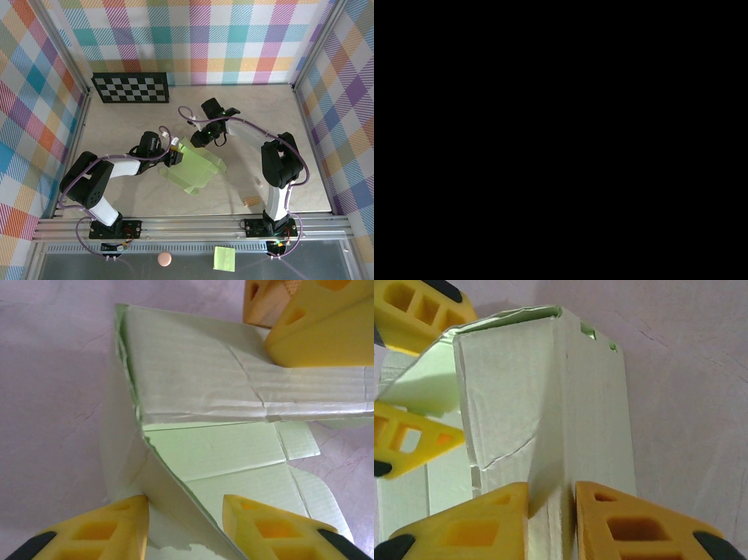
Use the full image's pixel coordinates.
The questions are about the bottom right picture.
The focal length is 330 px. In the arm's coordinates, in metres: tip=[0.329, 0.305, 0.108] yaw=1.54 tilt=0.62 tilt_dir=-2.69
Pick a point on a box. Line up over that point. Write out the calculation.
Box: pixel (568, 394)
Going straight down, the gripper lands at: (552, 500)
Offset right in the image ~ 0.006 m
Offset up in the image ~ 0.031 m
Image right, in the arm's axes = (cos(yaw), sin(yaw)) = (cos(1.54), sin(1.54)) = (0.031, 1.000)
Image up, in the arm's axes = (-sin(yaw), cos(yaw)) = (-1.000, 0.031)
Move = offset right * image right + offset up * image up = 0.006 * (0.031, 1.000) + 0.031 * (-1.000, 0.031) = (-0.031, 0.007) m
New position = tip + move = (0.329, 0.305) + (-0.031, 0.007) = (0.298, 0.312) m
Length of the move = sqrt((-0.031)**2 + 0.007**2) = 0.032 m
Lined up to begin with (within 0.02 m)? 0.032 >= 0.02, so no
